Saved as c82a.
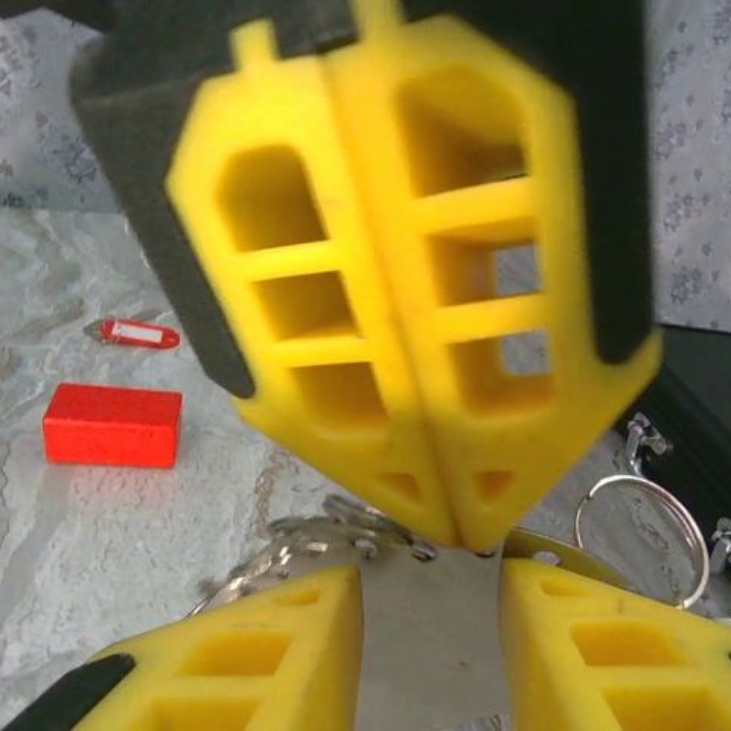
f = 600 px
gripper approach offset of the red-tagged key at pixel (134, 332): 29.4cm.
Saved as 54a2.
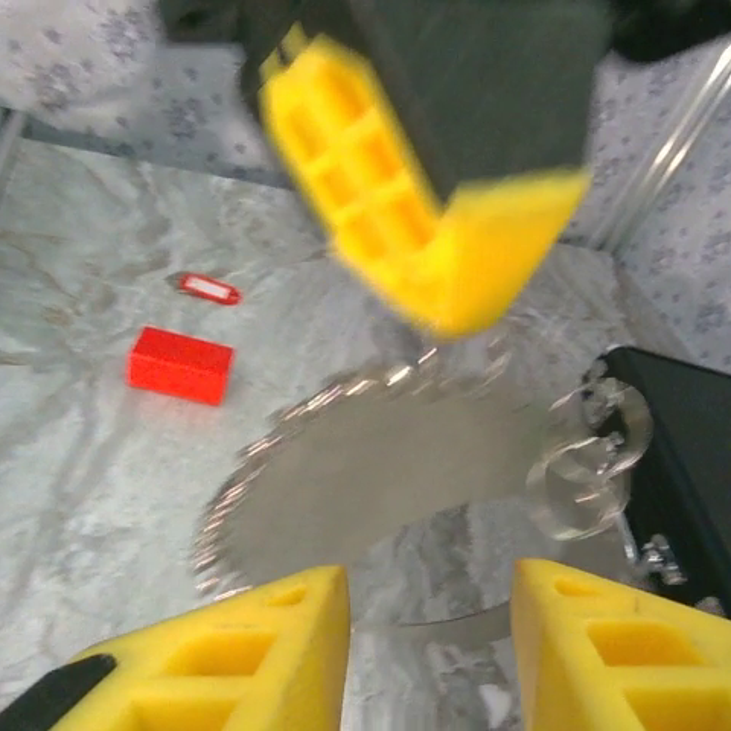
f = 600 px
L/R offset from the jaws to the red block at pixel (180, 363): Left 15.4cm.
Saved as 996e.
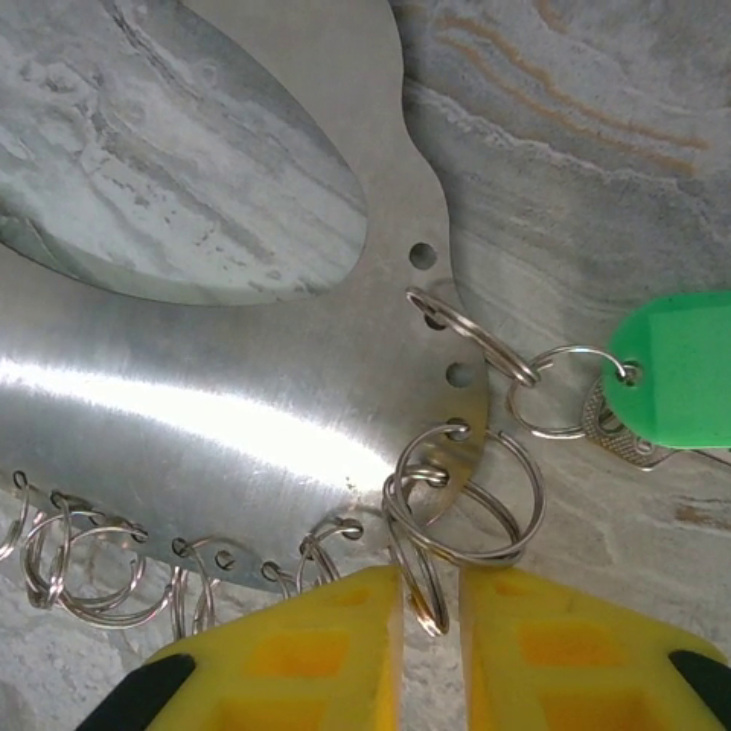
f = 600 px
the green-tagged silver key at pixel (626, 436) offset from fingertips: Right 3.0cm, up 2.3cm, forward 0.9cm.
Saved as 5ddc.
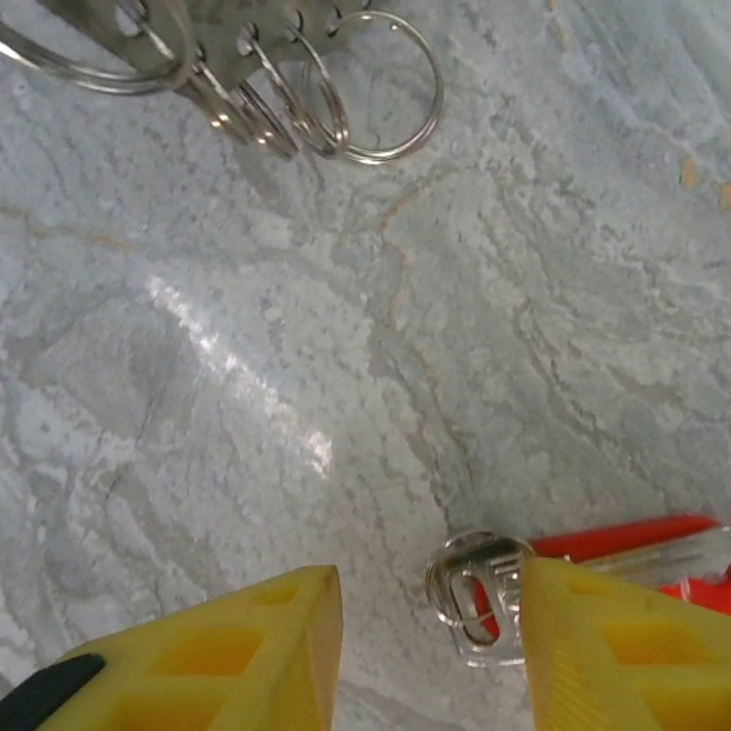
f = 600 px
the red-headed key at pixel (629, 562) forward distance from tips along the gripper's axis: 1.1cm.
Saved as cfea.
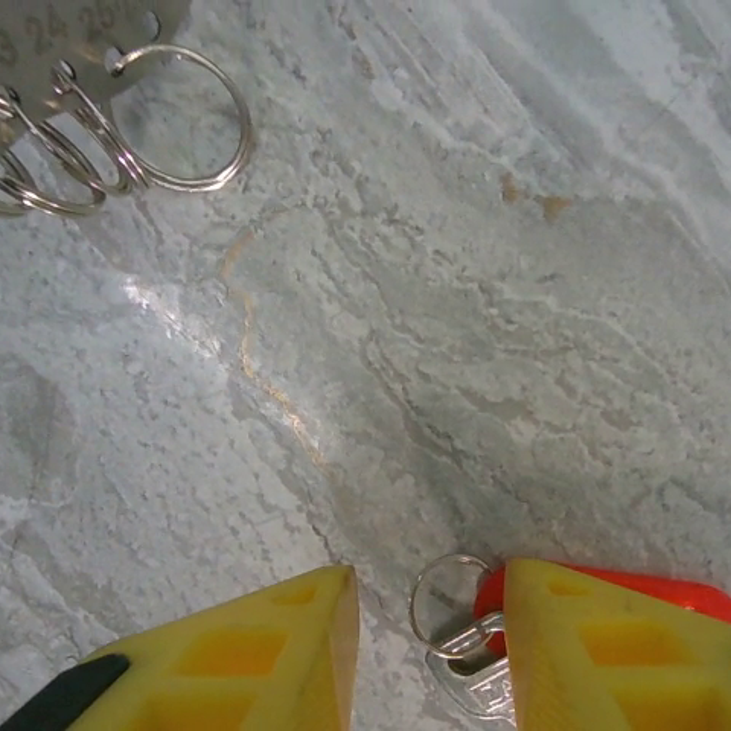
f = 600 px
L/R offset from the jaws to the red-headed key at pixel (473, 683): Right 0.8cm.
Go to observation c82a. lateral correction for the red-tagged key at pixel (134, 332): Left.
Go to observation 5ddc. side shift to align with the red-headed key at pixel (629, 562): Right 3.5cm.
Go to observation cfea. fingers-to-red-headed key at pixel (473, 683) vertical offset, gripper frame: Down 3.3cm.
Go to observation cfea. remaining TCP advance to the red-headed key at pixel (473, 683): 0.8cm.
